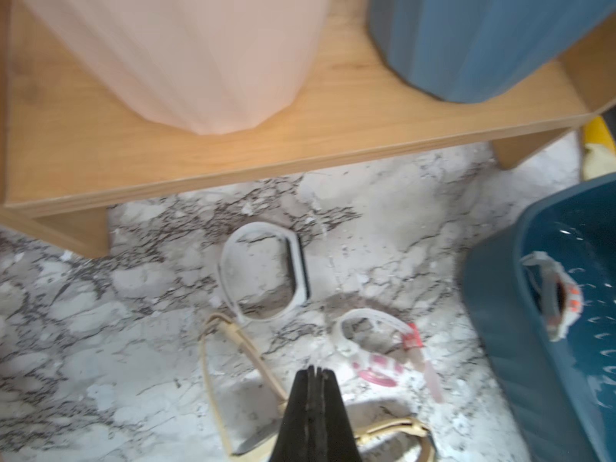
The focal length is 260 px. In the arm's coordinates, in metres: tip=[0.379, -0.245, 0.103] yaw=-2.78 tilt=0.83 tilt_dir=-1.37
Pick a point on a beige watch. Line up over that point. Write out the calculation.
Beige watch: pixel (380, 429)
Where the gripper would land: (311, 381)
Offset right in the picture ≈ 0.061 m
Offset up in the picture ≈ -0.040 m
Picture right, in the arm's axes = (cos(yaw), sin(yaw)) = (cos(-2.78), sin(-2.78)) = (-0.935, -0.354)
Picture up, in the arm's axes = (-sin(yaw), cos(yaw)) = (0.354, -0.935)
Move = offset right × picture right + offset up × picture up = 0.061 × (-0.935, -0.354) + (-0.040) × (0.354, -0.935) = (-0.071, 0.016) m
Goal = tip + move = (0.379, -0.245) + (-0.071, 0.016) = (0.308, -0.229) m
Length of the move = √((-0.071)² + 0.016²) = 0.073 m
Lined up before the move (within 0.02 m)? 0.073 ≥ 0.02, so no
